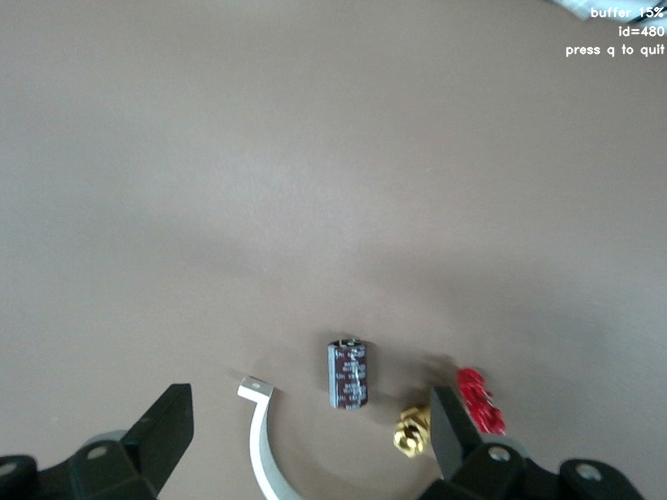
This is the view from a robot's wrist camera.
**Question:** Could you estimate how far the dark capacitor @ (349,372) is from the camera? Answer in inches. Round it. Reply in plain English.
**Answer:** Relative to the camera, the dark capacitor @ (349,372) sits at a depth of 12 inches.

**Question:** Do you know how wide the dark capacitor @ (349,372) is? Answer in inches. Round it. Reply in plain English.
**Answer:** The real-world width of the dark capacitor @ (349,372) is close to 1 inch.

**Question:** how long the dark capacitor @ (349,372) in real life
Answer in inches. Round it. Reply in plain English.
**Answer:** Physically, the dark capacitor @ (349,372) is about 2 inches in length.

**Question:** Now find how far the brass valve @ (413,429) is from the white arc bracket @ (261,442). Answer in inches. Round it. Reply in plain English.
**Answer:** The actual distance between the white arc bracket @ (261,442) and the brass valve @ (413,429) is close to 5 inches.

